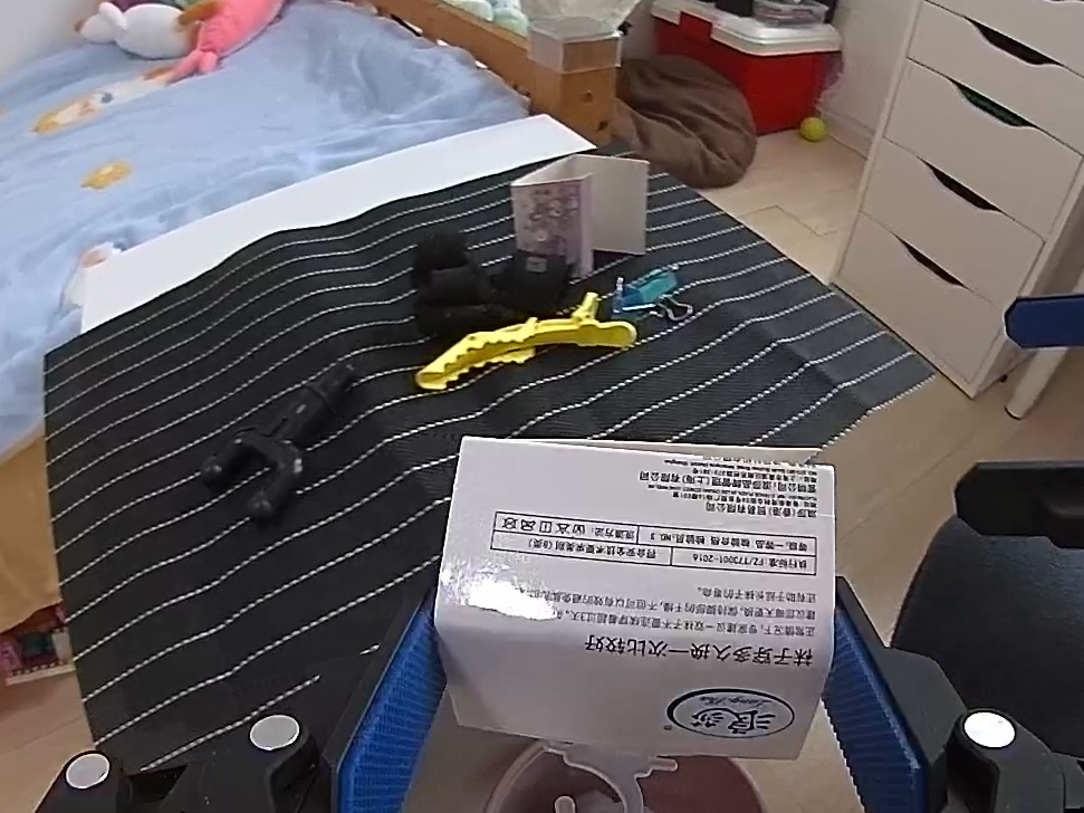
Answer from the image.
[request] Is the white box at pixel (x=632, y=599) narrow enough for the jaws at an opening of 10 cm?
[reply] Yes.
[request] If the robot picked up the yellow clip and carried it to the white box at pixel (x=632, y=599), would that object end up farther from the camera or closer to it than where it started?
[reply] closer
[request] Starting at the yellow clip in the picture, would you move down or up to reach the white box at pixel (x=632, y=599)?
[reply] down
